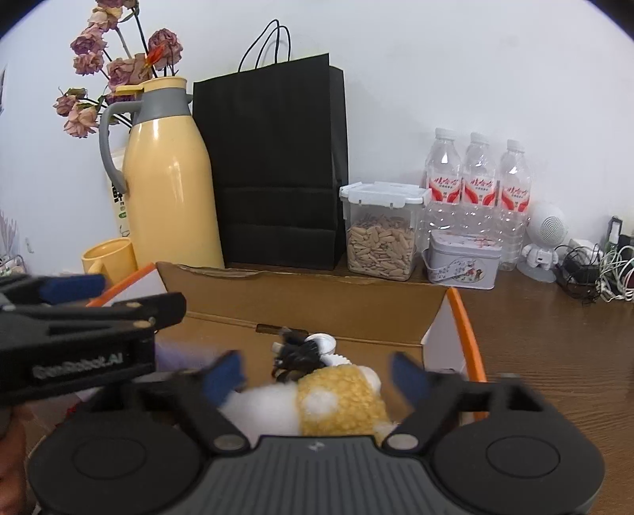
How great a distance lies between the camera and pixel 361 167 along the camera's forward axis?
1.598ft

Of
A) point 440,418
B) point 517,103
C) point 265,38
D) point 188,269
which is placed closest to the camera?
point 440,418

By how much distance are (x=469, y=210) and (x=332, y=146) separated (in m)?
0.238

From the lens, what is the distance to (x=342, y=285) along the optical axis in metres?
0.268

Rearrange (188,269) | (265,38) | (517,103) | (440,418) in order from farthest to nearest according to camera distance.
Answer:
(265,38), (517,103), (188,269), (440,418)

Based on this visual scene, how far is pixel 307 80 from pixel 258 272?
281mm

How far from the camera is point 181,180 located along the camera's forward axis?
0.336m

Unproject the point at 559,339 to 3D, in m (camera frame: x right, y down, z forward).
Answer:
(0.295, 0.065, 0.266)

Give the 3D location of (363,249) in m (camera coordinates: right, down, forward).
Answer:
(0.064, -0.053, 0.415)

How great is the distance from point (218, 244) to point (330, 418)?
35.1 cm

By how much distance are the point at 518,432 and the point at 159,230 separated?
40.8 centimetres

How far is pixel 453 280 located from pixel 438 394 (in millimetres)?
354

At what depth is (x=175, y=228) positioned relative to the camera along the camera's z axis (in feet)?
1.164

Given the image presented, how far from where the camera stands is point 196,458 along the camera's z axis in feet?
0.157

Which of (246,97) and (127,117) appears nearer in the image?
(246,97)

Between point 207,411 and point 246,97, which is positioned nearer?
point 207,411

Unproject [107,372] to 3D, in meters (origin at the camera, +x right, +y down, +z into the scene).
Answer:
(-0.072, 0.029, 0.078)

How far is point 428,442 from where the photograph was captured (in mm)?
56

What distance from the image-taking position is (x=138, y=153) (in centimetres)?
30.2

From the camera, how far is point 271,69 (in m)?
0.347

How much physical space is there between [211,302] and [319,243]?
0.192 meters

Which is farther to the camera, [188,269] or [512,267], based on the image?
[512,267]

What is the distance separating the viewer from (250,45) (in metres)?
0.415
